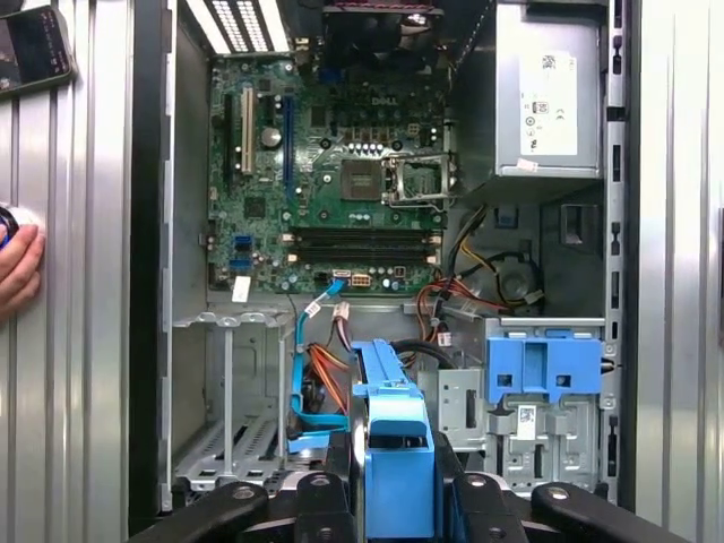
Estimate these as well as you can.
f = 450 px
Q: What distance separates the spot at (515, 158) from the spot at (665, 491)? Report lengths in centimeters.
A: 43.3 cm.
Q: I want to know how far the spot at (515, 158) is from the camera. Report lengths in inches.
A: 12.9 in.
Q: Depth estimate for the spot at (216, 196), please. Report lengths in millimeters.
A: 457 mm.
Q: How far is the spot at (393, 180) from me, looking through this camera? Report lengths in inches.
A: 18.1 in.
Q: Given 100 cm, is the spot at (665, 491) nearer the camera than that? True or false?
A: True.
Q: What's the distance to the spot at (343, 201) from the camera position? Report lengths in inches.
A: 18.3 in.
